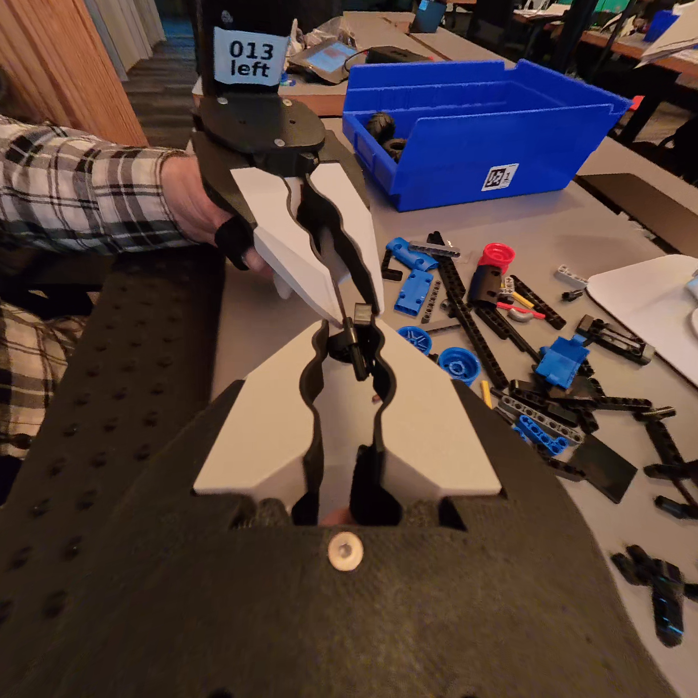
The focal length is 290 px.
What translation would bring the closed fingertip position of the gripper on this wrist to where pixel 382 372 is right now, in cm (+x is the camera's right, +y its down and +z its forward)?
(1.1, 2.3, -5.0)

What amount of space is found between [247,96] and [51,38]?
463mm

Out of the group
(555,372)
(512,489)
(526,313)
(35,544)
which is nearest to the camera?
(512,489)

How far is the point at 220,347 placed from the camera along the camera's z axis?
0.803ft

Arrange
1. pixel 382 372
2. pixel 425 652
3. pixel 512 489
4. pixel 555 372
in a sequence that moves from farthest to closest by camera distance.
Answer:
pixel 555 372 → pixel 382 372 → pixel 512 489 → pixel 425 652

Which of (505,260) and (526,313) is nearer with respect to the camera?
(526,313)

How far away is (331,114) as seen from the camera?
56.9 centimetres

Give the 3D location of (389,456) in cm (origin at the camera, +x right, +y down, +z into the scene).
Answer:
(1.0, 2.6, 7.1)

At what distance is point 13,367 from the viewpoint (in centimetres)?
20.3

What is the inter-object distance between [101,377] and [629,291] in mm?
471

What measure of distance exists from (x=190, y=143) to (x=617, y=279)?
0.614m

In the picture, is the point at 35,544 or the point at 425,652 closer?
the point at 425,652

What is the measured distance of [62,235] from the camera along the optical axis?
0.839ft

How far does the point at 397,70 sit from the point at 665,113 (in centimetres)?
366.6

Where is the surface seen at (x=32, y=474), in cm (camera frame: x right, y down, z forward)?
(-17.9, 7.1, 16.6)

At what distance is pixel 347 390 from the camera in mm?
226

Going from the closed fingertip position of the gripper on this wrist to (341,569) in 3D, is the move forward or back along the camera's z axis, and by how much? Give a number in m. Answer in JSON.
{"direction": "back", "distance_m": 0.105}

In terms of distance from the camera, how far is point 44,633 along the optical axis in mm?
128

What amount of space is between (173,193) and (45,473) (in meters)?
0.211

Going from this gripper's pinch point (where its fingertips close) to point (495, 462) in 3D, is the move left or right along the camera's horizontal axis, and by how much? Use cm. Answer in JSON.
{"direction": "right", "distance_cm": 3.4}

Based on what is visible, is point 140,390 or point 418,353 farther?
point 140,390

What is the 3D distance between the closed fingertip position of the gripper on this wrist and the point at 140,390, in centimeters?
15.5

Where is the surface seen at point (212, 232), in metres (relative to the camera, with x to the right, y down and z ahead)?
(-0.117, -0.100, 0.251)

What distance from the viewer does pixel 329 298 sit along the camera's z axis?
0.146 metres

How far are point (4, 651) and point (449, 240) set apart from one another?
0.431 m

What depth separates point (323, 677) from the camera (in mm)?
38

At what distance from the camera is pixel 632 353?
0.245 metres
